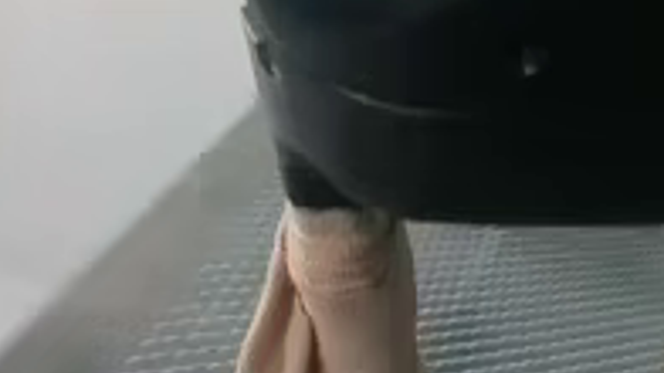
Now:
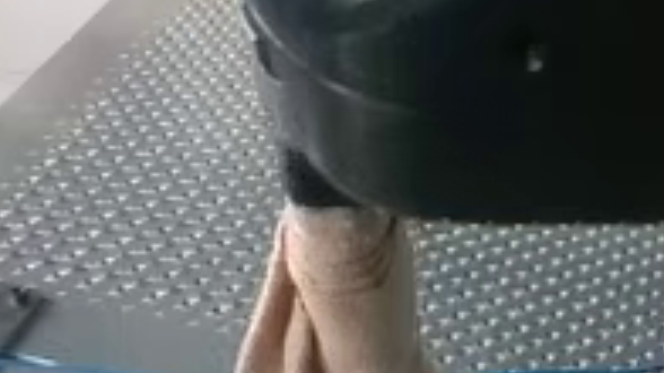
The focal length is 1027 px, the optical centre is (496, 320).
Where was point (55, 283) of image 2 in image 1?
out of view
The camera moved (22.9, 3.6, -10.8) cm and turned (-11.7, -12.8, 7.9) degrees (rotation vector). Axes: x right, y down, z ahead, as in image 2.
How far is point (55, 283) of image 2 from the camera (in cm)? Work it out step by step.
Same point in image 1: out of view, so can't triangulate
Depth by eye ≈ 62.1 cm
